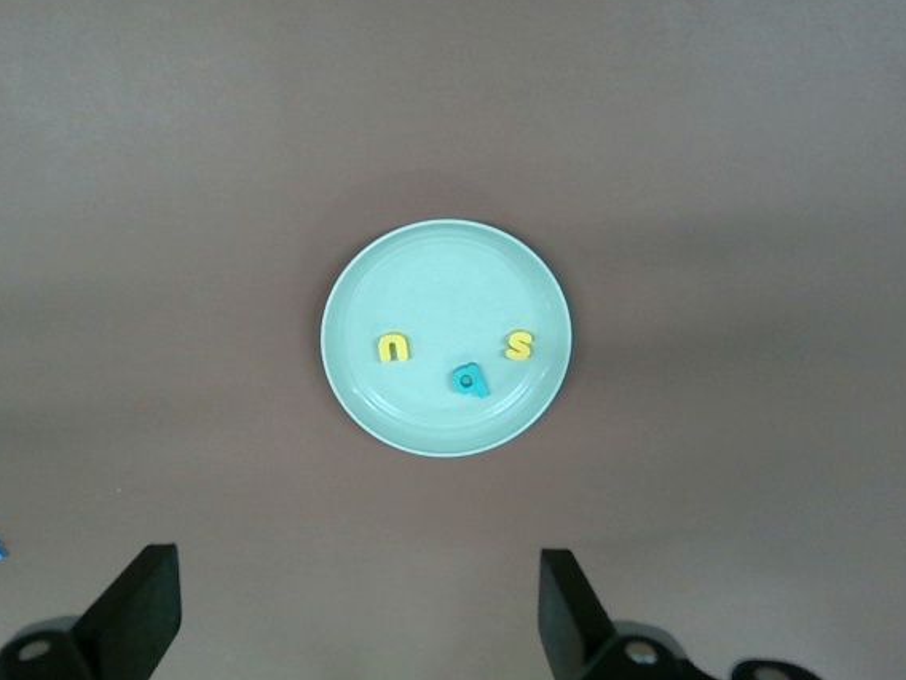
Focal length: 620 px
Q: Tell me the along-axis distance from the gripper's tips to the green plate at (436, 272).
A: 34 centimeters.
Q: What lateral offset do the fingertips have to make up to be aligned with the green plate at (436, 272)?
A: Right by 4 centimeters.
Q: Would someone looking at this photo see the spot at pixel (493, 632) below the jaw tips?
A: Yes.
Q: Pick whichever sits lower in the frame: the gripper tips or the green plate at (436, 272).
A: The gripper tips.
